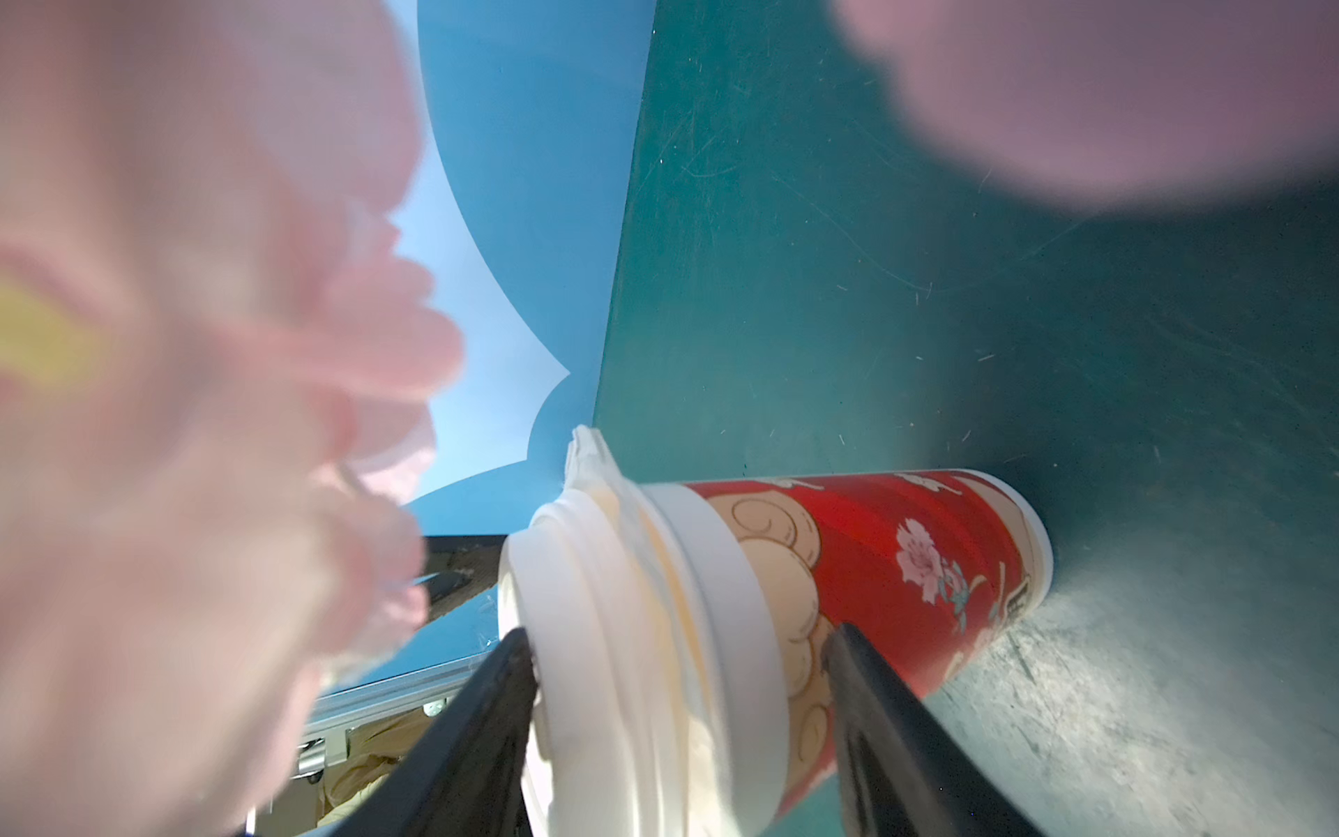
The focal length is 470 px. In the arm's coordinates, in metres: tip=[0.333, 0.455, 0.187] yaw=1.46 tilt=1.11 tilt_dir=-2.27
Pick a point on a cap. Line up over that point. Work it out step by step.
Cap: pixel (579, 616)
Going straight down, the gripper lands at: (669, 671)
Error right in the image: about -0.001 m
Error up in the image: about 0.013 m
Image right, in the arm's axes = (cos(yaw), sin(yaw)) = (cos(1.46), sin(1.46)) = (0.111, 0.994)
Image up, in the arm's axes = (-sin(yaw), cos(yaw)) = (-0.994, 0.111)
Move = error right * image right + error up * image up = -0.001 * (0.111, 0.994) + 0.013 * (-0.994, 0.111) = (-0.013, 0.000) m
Goal = tip + move = (0.333, 0.455) + (-0.013, 0.000) = (0.320, 0.455) m
Distance to move = sqrt((-0.013)^2 + 0.000^2) = 0.013 m
Already lined up (within 0.02 m)? 0.013 < 0.02, so yes
